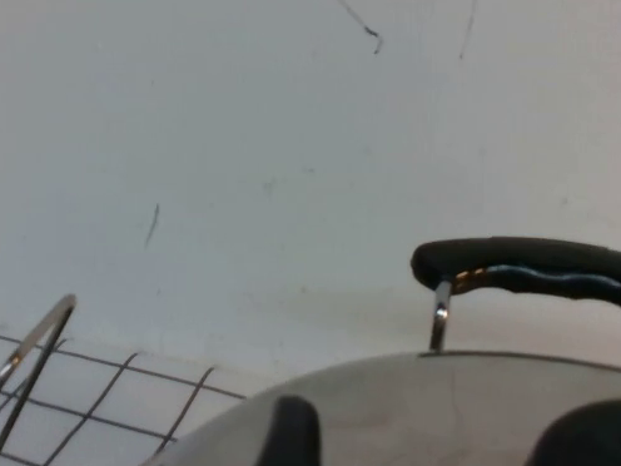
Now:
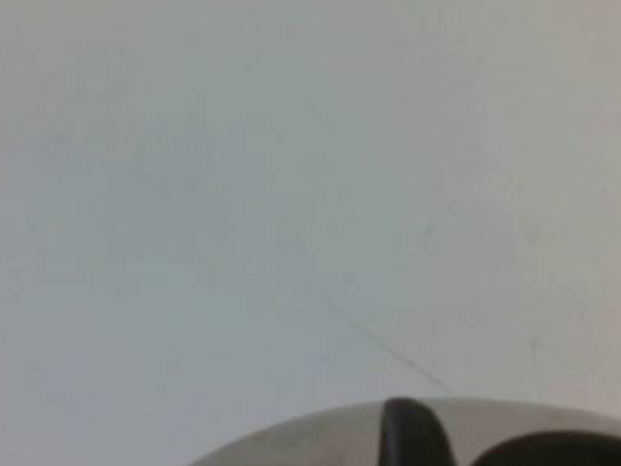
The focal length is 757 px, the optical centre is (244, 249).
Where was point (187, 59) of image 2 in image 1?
out of view
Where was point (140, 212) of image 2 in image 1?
out of view
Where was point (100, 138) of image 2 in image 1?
out of view
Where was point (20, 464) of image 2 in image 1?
out of view
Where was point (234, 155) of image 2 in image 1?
out of view
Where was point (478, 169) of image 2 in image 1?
out of view
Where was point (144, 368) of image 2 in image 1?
out of view
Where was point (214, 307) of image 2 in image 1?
out of view
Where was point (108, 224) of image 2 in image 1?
out of view
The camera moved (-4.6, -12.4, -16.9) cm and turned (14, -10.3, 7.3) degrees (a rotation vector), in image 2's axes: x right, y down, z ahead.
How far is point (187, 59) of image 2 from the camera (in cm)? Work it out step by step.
Match in image 1: out of view, so can't triangulate
Depth by eye ≈ 44.6 cm
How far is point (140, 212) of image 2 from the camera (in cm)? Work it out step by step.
Match in image 1: out of view, so can't triangulate
Depth by eye ≈ 49.3 cm
